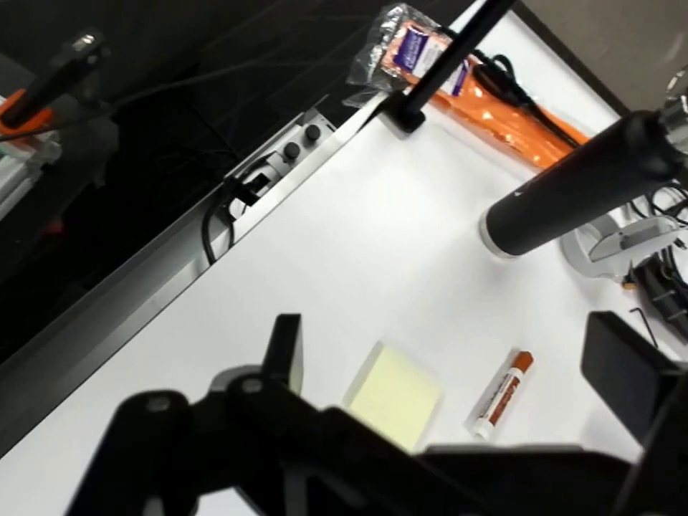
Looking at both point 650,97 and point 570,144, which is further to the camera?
point 650,97

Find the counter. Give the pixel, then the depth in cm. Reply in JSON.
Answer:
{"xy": [351, 272], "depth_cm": 54.6}

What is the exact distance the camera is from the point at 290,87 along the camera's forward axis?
157.3 centimetres

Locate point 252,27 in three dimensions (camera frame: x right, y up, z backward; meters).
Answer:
(-0.274, 0.691, -1.584)

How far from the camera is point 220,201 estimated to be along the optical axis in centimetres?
73.9

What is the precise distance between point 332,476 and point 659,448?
0.06m

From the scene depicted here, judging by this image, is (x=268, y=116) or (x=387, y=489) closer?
(x=387, y=489)

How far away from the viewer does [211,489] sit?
0.12 meters

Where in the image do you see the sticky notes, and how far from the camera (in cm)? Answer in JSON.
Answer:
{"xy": [395, 396], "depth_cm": 51.0}

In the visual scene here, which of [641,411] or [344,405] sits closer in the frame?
[641,411]

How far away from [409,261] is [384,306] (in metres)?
0.06

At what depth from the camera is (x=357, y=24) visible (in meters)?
1.71

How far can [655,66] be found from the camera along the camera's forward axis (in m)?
2.03

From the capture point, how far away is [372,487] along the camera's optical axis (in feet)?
0.26

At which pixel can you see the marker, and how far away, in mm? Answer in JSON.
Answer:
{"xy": [504, 393], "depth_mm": 547}

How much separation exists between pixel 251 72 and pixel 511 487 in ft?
5.26

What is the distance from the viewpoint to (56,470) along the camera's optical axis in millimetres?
406

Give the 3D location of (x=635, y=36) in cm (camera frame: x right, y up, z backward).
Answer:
(113.5, 86.2, -204.8)

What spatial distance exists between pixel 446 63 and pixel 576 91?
0.33 m

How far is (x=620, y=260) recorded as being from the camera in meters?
0.65
